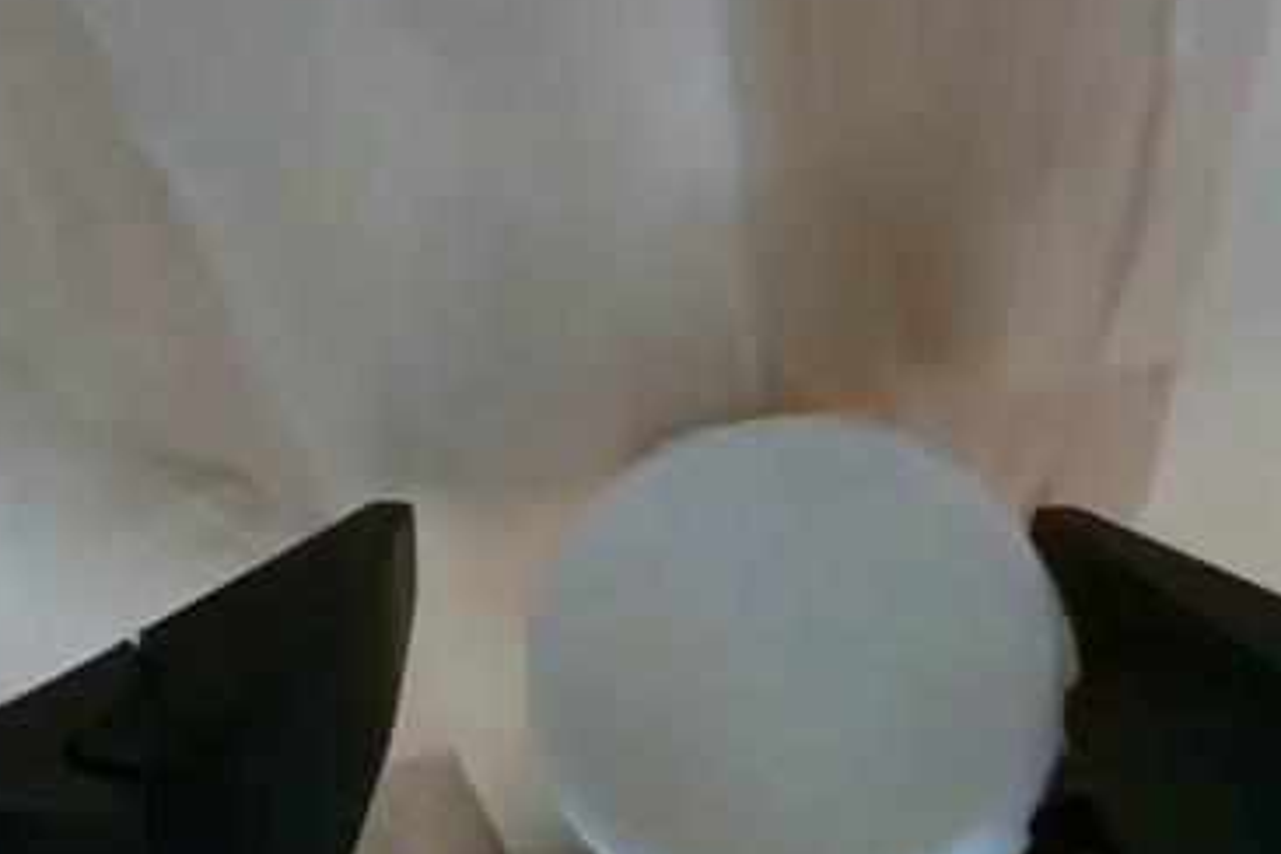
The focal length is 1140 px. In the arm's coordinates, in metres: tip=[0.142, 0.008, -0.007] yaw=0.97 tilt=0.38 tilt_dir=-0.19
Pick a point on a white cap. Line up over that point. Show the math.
White cap: at (799, 638)
Where the gripper would land: (729, 551)
Gap right in the image ~ 0.000 m
Gap up in the image ~ 0.013 m, ignoring height (the point only appears below the landing spot because of the viewpoint)
Image right, in the arm's axes = (cos(yaw), sin(yaw)) = (cos(0.97), sin(0.97)) = (0.565, 0.825)
Image up, in the arm's axes = (-sin(yaw), cos(yaw)) = (-0.825, 0.565)
Move = gap right * image right + gap up * image up = 0.000 * (0.565, 0.825) + 0.013 * (-0.825, 0.565) = (-0.011, 0.007) m
Goal = tip + move = (0.142, 0.008) + (-0.011, 0.007) = (0.131, 0.015) m
Distance to move = sqrt((-0.011)**2 + 0.007**2) = 0.013 m
Lined up before the move (within 0.02 m)? 0.013 < 0.02, so yes
